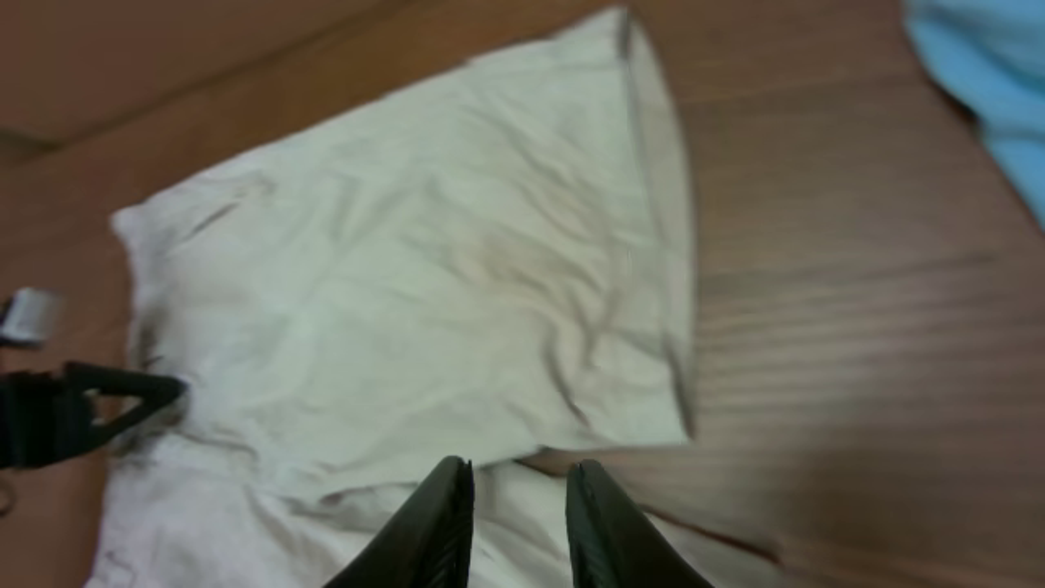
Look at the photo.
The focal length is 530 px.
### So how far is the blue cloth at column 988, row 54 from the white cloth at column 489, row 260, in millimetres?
257

